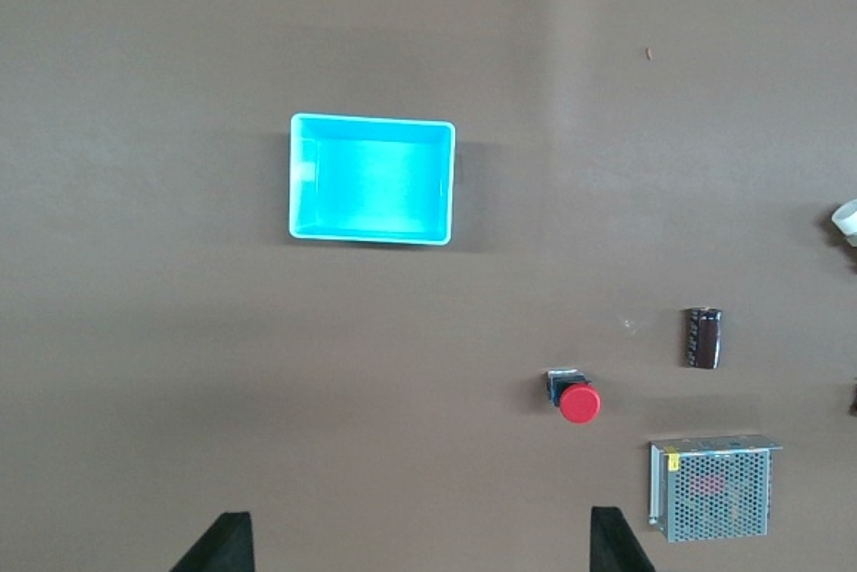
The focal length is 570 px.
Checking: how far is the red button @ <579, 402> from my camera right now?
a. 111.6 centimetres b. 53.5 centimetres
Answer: b
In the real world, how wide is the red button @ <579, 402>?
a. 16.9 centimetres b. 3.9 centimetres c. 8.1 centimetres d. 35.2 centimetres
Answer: b
